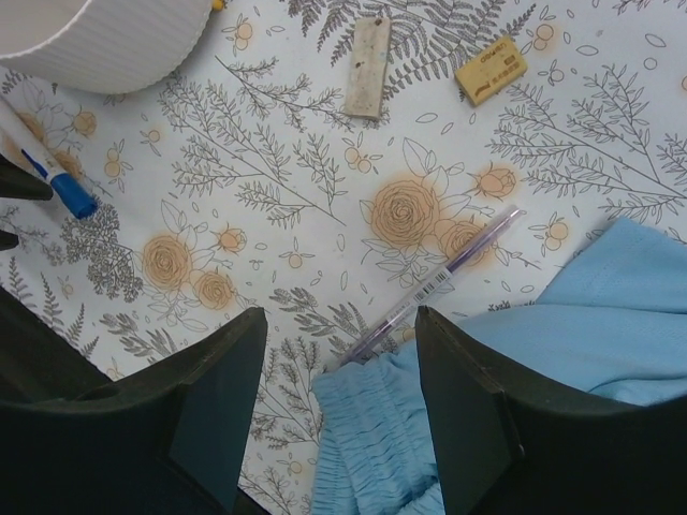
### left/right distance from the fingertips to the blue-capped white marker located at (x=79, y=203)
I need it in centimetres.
18.6 centimetres to the left.

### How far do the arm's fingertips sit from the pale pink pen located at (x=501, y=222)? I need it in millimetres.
Approximately 136 millimetres.

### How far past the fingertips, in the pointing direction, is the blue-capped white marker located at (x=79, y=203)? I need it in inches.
Approximately 5.5 inches.

